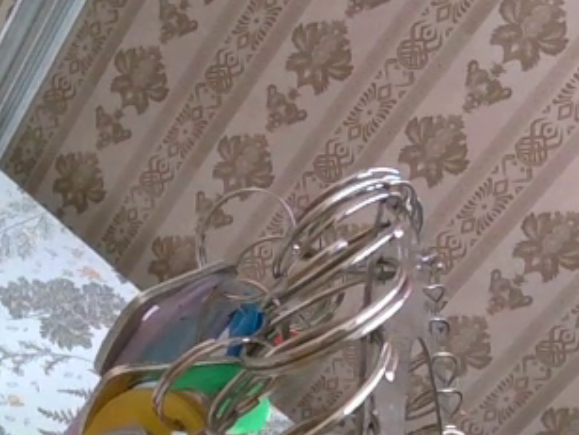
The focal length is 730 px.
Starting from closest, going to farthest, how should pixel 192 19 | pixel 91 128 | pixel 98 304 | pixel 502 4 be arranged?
pixel 502 4
pixel 98 304
pixel 192 19
pixel 91 128

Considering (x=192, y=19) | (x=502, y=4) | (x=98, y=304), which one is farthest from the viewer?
(x=192, y=19)

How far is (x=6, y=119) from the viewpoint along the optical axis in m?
0.835

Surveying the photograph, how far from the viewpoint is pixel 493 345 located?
705mm

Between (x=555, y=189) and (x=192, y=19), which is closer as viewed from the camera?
(x=555, y=189)

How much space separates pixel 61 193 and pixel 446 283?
0.439 m

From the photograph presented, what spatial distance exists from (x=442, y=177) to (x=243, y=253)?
8.45 inches

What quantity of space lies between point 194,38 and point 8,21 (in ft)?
0.637

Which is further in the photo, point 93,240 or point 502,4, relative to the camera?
point 93,240

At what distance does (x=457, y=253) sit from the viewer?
2.303 ft

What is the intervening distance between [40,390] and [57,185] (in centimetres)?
33.0

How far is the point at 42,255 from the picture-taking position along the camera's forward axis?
71.2 cm

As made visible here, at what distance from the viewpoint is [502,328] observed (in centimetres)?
69.9

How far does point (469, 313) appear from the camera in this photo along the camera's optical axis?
2.321 ft

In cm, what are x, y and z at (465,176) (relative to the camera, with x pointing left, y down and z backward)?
(-16.7, -3.9, -68.8)

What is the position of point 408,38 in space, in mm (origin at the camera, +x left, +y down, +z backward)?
(-112, -164, -685)

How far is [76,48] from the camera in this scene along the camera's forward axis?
80.3cm

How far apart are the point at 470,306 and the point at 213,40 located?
366mm

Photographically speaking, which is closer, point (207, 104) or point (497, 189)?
point (497, 189)

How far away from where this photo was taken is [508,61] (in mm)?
660

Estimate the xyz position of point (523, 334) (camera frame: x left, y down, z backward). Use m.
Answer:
(-0.229, 0.114, -0.694)

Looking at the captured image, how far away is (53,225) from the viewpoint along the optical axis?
766 millimetres

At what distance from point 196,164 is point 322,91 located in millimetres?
156
